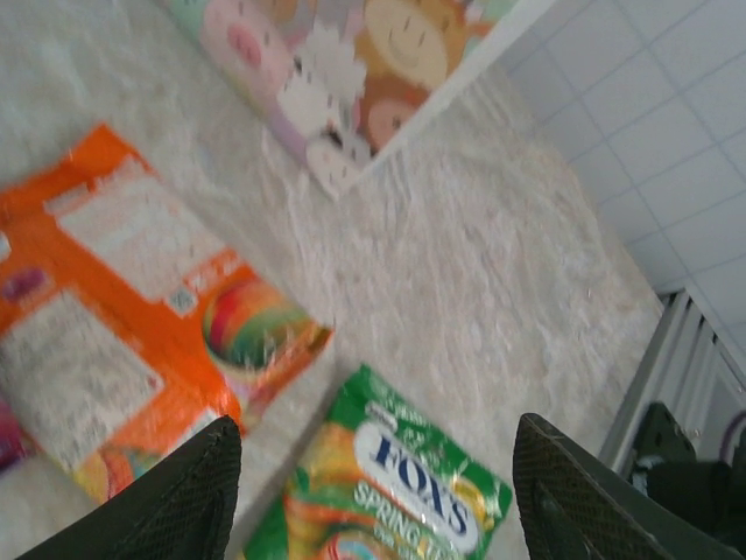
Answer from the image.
- the orange-red packet at (128, 303) sideways correction (cm; use signs: + is left): +11.2
- the green packet at (386, 497) sideways correction (cm; count left as positive): -0.6
- TCP to the green packet at (386, 497) along tool axis (cm): 9.3
